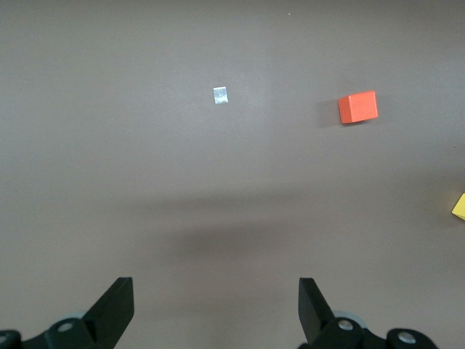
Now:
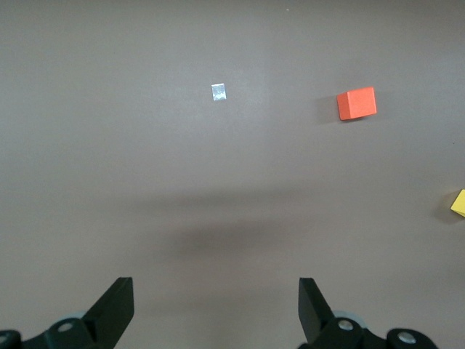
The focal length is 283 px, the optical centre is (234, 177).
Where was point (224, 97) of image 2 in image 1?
[225, 100]
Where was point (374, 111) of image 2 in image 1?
[375, 115]
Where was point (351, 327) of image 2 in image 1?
on the gripper
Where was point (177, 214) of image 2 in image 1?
[178, 217]
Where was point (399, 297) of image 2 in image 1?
[401, 300]
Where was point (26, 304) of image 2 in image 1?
[26, 306]
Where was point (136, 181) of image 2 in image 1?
[138, 184]
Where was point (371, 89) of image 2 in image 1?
[372, 92]
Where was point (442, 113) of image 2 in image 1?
[443, 117]
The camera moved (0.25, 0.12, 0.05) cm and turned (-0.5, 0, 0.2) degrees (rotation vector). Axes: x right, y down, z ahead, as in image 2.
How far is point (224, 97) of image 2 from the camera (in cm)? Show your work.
Match in image 1: (225, 100)
Lens distortion: small
Without the rotation = (225, 100) rotated by (0.5, 0, -0.2) degrees = (225, 97)
Shift in x = 225 - 224 = 1 px, too small to triangulate
Depth ≈ 53.8 cm
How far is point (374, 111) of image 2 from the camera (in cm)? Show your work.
Match in image 1: (375, 115)
Lens distortion: small
Without the rotation = (375, 115) rotated by (0.5, 0, -0.2) degrees = (375, 112)
Shift in x = 375 - 374 = 1 px, too small to triangulate
Depth ≈ 50.7 cm
